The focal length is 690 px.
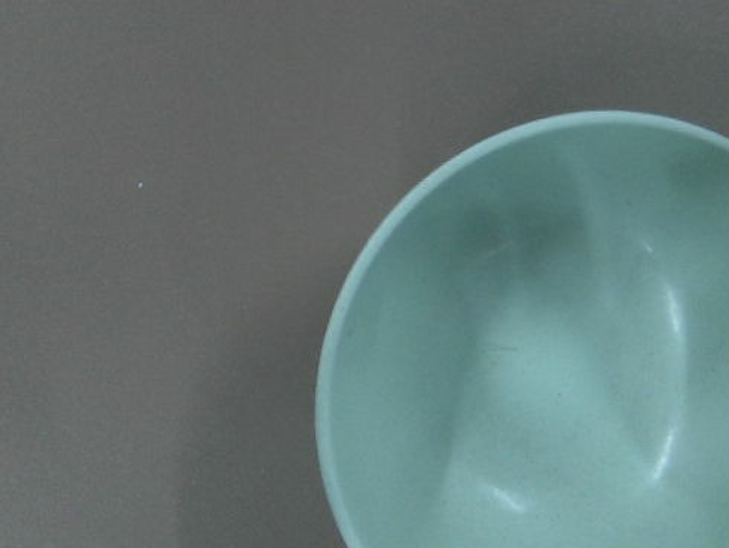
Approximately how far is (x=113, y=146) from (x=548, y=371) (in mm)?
146

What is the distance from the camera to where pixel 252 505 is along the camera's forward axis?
0.212m

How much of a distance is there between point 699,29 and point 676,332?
95 mm

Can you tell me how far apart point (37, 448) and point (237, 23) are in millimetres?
138

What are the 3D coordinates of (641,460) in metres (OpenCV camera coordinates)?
(0.083, 0.056, 0.208)

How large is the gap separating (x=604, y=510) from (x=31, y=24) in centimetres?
21.9

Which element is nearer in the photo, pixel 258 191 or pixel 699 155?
pixel 699 155

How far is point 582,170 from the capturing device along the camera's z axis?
0.581 ft

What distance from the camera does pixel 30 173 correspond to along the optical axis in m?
0.200

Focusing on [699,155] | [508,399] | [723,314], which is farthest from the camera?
[508,399]

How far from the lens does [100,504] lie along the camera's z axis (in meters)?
0.208

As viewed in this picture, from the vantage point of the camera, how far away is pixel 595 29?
21.0 cm

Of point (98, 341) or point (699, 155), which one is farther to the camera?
point (98, 341)

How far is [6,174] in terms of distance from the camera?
0.199 metres

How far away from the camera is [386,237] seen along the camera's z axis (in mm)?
156

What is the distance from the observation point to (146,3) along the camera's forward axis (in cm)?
19.9

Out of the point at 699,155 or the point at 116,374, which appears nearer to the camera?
the point at 699,155

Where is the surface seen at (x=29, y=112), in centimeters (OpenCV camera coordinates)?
(-9.7, -4.7, 19.9)

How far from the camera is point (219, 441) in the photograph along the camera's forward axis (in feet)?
0.688

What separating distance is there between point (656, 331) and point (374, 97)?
0.110 metres

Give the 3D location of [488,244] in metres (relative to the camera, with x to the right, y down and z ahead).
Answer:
(0.037, -0.009, 0.204)

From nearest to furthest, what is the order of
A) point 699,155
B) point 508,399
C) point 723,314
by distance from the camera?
point 699,155 < point 723,314 < point 508,399

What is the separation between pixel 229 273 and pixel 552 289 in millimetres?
97
